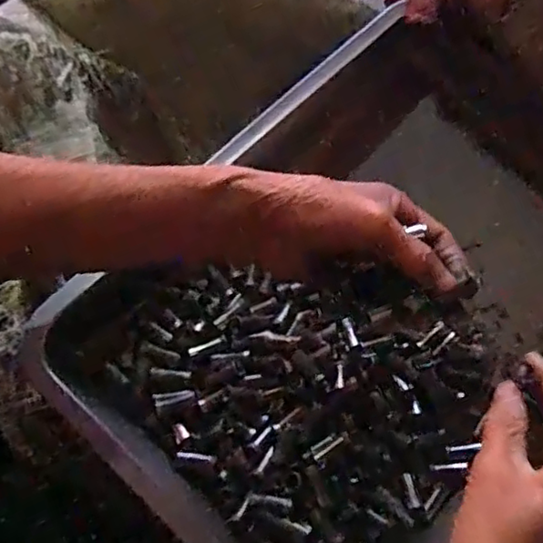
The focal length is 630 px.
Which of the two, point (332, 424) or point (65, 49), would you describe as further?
point (65, 49)

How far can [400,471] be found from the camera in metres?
0.383

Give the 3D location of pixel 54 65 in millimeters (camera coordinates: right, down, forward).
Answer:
(-149, -144, 471)

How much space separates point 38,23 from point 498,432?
42.0 centimetres

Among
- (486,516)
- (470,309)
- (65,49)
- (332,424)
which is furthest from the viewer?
(65,49)

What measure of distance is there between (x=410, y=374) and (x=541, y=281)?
0.125 meters

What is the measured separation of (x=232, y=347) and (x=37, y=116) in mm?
218

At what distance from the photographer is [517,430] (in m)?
0.293

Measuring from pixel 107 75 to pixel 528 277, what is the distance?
13.56 inches

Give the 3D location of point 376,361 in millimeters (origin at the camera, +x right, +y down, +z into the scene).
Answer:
(70, 59, 403)

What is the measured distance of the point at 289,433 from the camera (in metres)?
0.381

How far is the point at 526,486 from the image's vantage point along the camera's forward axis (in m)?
0.272

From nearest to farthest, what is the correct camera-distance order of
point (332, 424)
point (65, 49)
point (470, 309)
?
point (332, 424) < point (470, 309) < point (65, 49)

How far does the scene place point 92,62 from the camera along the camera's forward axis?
0.483 meters

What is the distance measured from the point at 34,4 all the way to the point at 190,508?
37.2 cm

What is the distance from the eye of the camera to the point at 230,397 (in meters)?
0.397

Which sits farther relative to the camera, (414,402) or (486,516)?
(414,402)

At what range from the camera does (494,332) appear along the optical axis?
0.420 metres

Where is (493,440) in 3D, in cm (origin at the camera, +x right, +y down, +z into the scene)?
(10.9, 8.3, 29.2)

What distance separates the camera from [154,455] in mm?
386

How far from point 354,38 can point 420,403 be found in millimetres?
256

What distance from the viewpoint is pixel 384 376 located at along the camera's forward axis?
15.72 inches
